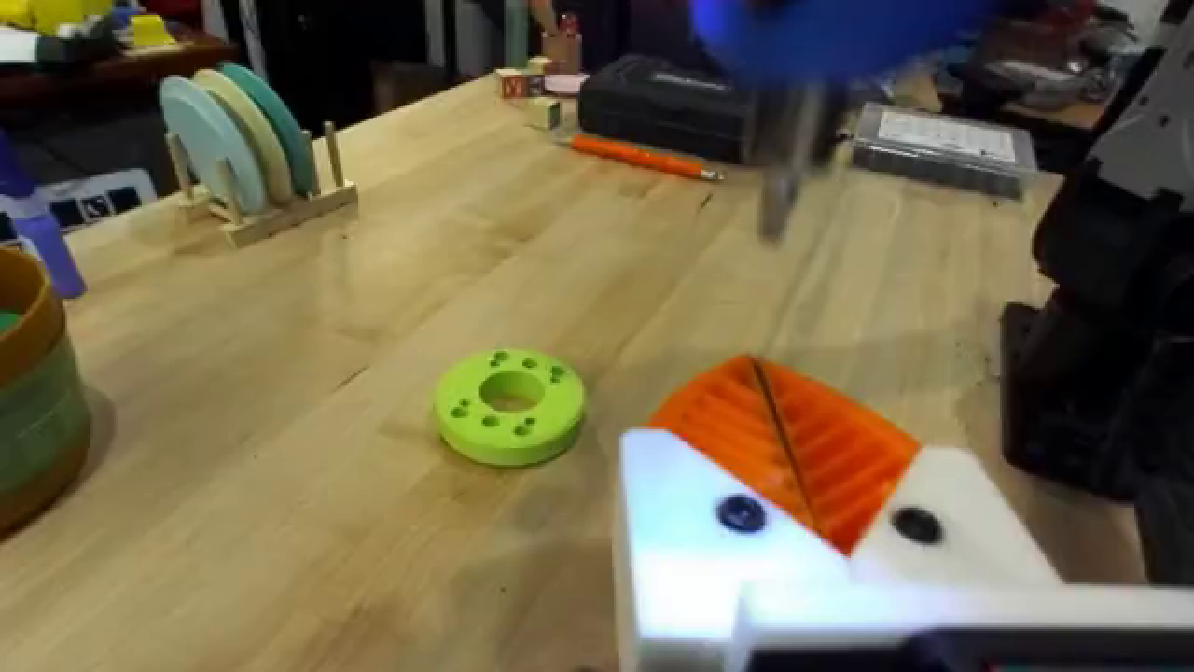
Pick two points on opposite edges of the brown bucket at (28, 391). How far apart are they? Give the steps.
Real size ≈ 11.8 cm
Edges: (45, 269), (45, 508)
Apparent size = 508 - 269 = 239 px
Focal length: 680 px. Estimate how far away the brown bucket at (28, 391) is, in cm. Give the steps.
Distance = focal length × real size / apparent size = 680 × 11.8 / 239 = 33.6 cm
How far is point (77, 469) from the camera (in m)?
0.35
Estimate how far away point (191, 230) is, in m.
0.57
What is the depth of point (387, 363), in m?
0.45
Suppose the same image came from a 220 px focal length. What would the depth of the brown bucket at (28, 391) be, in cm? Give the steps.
Distance = focal length × real size / apparent size = 220 × 11.8 / 239 = 10.9 cm
